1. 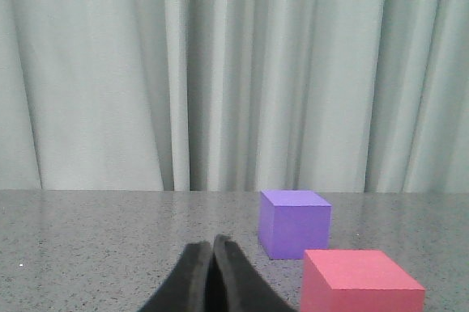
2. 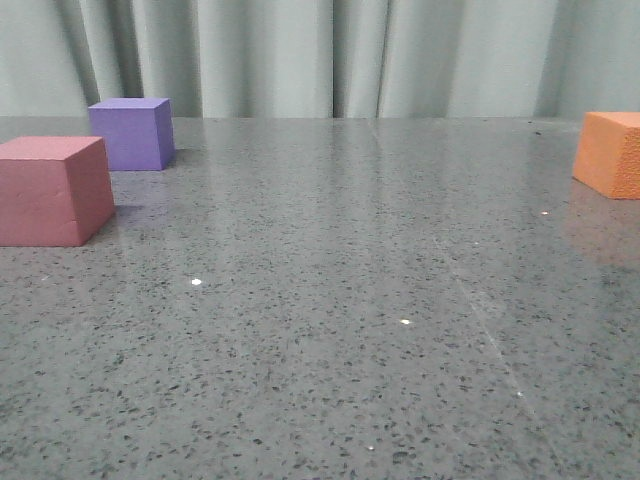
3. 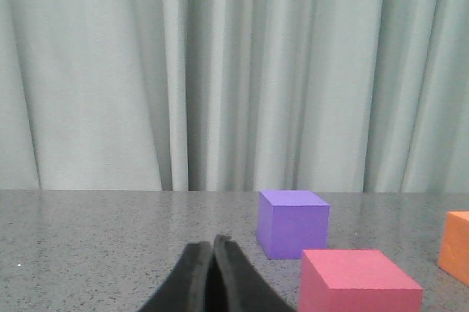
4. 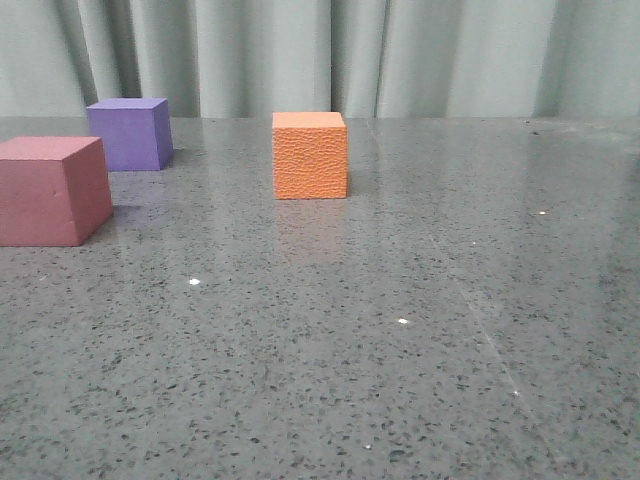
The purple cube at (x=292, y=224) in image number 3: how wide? roughly 8 cm
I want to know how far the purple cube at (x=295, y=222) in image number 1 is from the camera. roughly 41 cm
